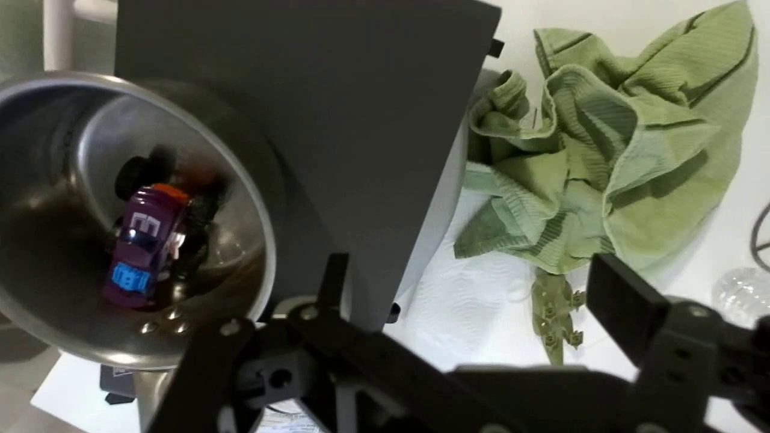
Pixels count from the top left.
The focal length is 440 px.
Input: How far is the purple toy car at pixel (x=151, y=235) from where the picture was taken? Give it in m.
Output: The distance from the camera to the purple toy car at pixel (x=151, y=235) is 0.242 m.
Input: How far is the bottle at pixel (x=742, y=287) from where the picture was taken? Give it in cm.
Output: From the lens, the bottle at pixel (x=742, y=287) is about 52.6 cm away.
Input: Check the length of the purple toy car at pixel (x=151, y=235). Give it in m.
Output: The actual length of the purple toy car at pixel (x=151, y=235) is close to 0.078 m.
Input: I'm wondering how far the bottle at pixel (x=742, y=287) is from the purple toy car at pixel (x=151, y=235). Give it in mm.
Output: The distance of the purple toy car at pixel (x=151, y=235) from the bottle at pixel (x=742, y=287) is about 625 mm.
